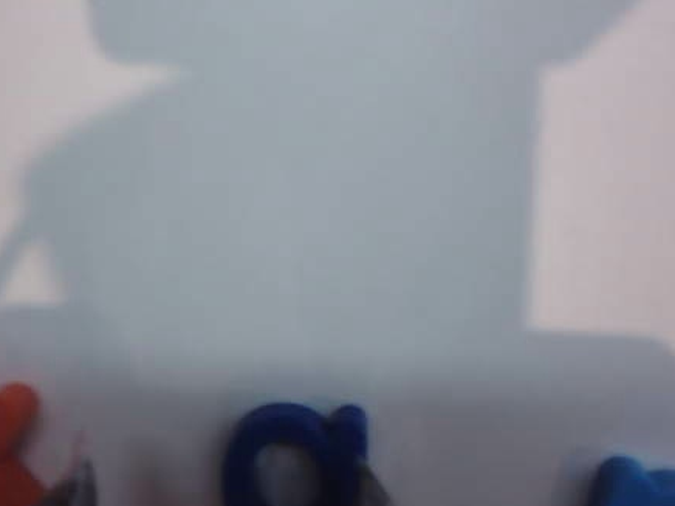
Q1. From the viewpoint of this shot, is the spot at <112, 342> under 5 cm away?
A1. No.

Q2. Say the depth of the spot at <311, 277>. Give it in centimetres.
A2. 11.3 cm.

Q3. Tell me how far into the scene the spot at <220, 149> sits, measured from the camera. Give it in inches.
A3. 4.3 in.

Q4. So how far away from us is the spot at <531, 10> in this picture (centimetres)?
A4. 10.6 cm.

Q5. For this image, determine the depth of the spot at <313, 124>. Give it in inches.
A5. 4.3 in.

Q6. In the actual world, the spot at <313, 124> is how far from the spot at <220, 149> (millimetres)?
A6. 15 mm.

